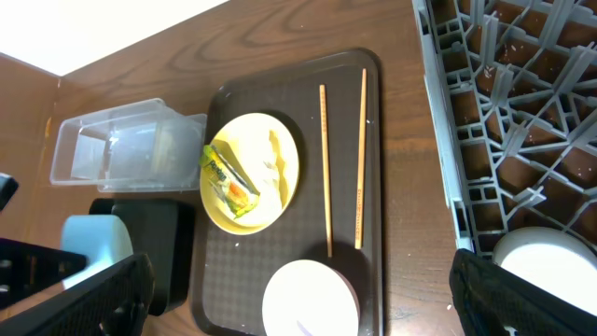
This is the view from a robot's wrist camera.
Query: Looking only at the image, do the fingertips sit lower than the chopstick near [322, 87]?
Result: Yes.
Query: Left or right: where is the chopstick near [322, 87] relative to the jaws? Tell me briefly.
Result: Should be right.
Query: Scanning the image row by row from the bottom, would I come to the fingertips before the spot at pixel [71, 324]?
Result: No.
